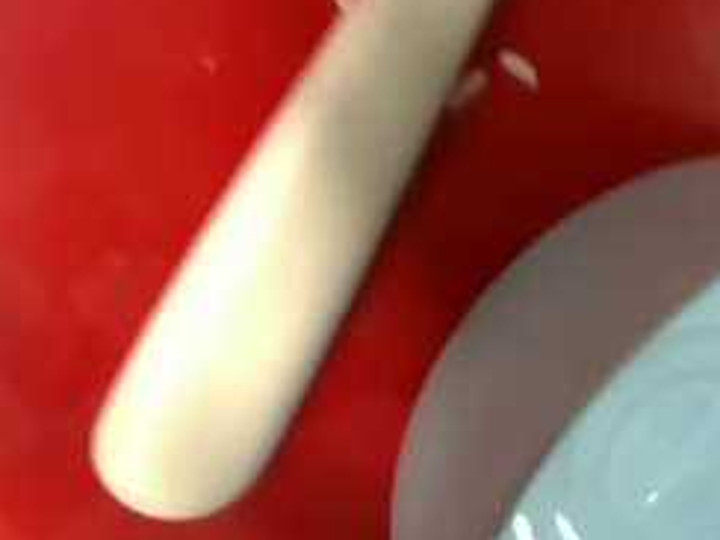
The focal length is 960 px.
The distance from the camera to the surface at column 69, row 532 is 0.128 metres.
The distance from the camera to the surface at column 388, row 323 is 0.130 metres.
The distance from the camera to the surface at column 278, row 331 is 0.119 metres.
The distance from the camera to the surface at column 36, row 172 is 0.113 metres.
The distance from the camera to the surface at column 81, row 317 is 0.119 metres.
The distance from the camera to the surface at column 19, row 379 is 0.120 metres.
